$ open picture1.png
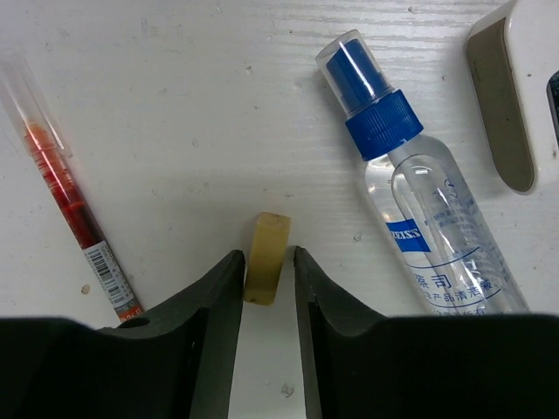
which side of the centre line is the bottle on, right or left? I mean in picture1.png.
right
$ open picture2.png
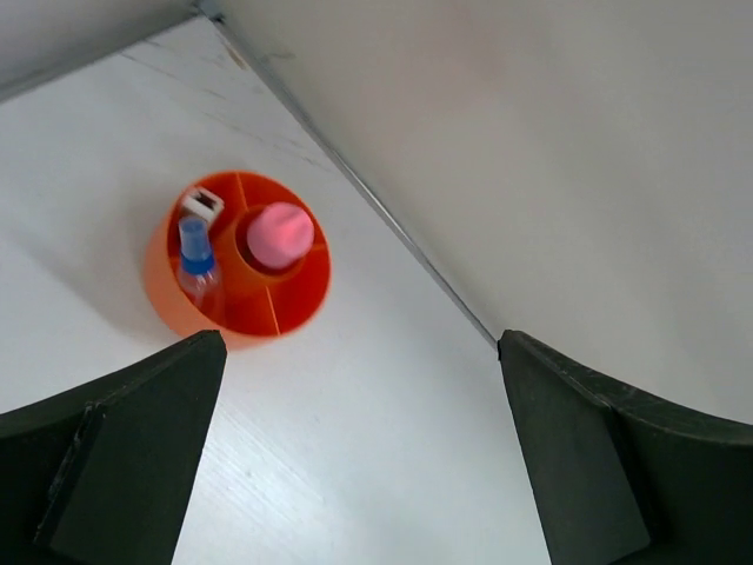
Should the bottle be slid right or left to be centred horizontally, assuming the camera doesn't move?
right
